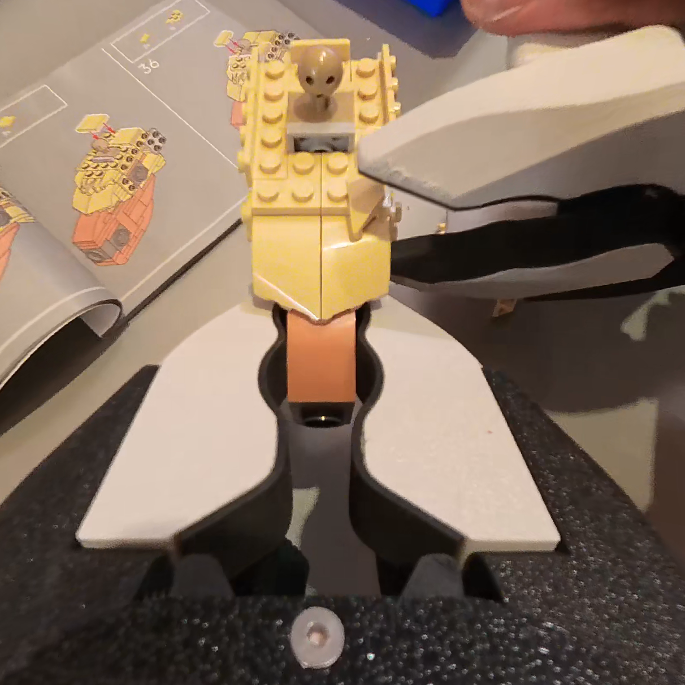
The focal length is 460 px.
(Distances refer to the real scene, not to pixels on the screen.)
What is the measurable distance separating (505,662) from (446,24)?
0.312 m

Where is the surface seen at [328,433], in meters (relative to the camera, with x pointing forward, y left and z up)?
(0.195, 0.007, -0.038)

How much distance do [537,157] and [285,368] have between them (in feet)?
0.218

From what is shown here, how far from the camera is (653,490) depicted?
20.7cm

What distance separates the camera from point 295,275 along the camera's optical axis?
0.103 meters

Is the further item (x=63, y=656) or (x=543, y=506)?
(x=543, y=506)

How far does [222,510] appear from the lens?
6.6cm

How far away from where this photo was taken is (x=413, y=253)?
13.1 cm

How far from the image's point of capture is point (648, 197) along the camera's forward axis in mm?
128

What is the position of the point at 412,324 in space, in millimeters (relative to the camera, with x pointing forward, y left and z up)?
(108, -16, 5)

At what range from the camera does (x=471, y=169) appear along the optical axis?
0.086m

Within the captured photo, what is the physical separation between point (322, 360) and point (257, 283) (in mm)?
23

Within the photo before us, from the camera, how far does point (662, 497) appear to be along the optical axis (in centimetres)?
20.7

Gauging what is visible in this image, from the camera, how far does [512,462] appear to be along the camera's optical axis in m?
0.076

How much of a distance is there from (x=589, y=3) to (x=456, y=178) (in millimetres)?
39
